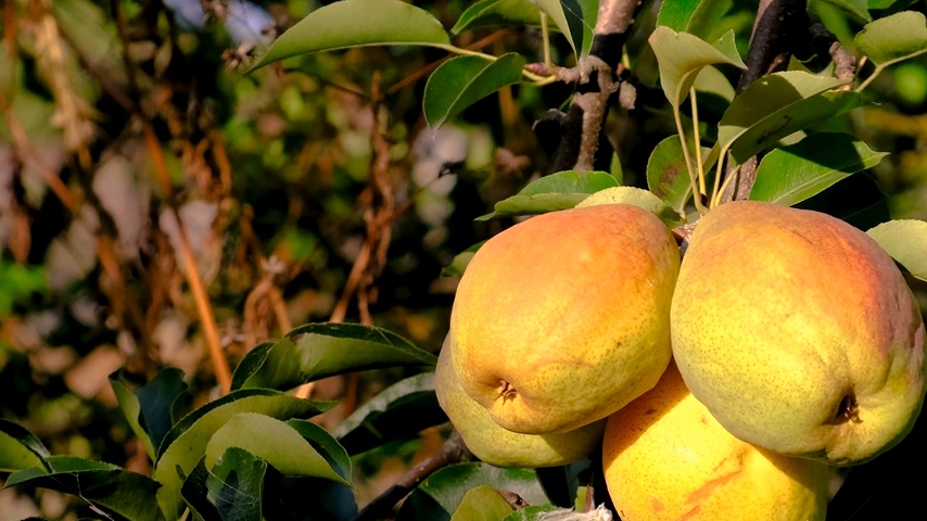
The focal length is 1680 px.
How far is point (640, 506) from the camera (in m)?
0.465
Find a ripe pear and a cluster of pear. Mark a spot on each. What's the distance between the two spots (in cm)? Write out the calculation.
Ripe pear: at (799, 334), depth: about 42.6 cm
Cluster of pear: at (685, 365), depth: about 44.2 cm
Offset in the image plane: about 2.8 cm
Depth offset = 44.2 - 42.6 = 1.6 cm
Straight-line distance = sqrt(offset in the image plane^2 + depth offset^2) = sqrt(2.8^2 + 1.6^2) = 3.2 cm
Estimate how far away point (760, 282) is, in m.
0.430
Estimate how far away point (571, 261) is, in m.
0.447
